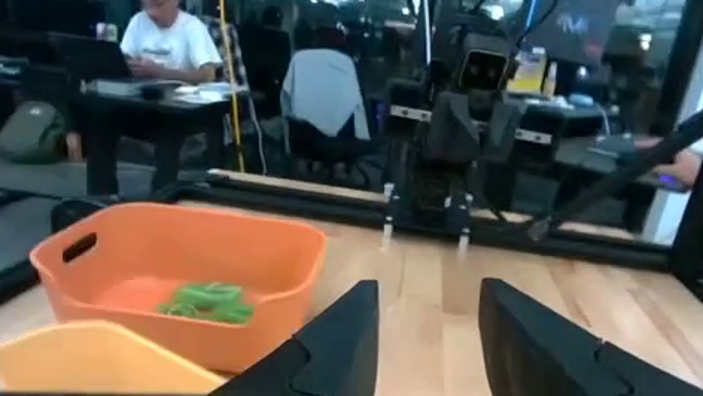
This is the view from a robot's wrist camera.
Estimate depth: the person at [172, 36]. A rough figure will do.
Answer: Approximately 2.7 m
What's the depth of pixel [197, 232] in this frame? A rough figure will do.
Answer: Approximately 0.5 m
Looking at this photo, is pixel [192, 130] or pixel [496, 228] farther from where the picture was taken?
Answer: Pixel [192, 130]
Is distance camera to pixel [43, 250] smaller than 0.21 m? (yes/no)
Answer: No
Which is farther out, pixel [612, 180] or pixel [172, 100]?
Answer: Pixel [172, 100]
